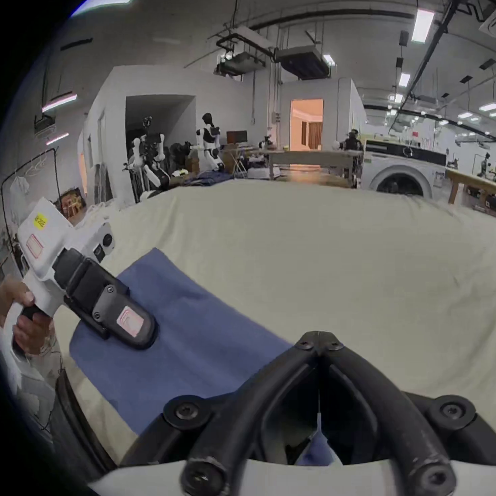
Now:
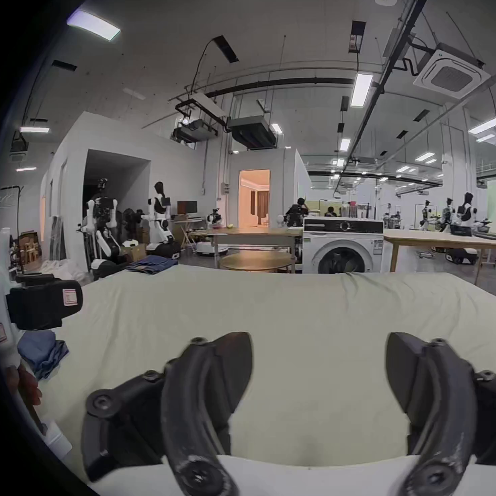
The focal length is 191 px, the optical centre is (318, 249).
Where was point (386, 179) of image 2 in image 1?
[446, 123]
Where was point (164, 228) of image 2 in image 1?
[215, 156]
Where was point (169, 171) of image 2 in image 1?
[215, 104]
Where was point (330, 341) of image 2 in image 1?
[397, 241]
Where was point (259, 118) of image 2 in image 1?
[310, 48]
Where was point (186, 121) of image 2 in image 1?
[229, 56]
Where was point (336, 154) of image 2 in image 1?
[394, 89]
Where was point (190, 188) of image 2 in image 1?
[238, 118]
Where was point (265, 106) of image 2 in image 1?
[316, 37]
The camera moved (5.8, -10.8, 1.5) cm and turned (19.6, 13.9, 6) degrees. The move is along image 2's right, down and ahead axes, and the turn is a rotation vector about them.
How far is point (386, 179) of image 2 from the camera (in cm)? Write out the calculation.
In image 1: (446, 123)
Lens distortion: too large to triangulate
Depth ≈ 748.2 cm
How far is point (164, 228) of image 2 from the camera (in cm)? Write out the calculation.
In image 1: (215, 156)
Lens distortion: too large to triangulate
Depth ≈ 292.3 cm
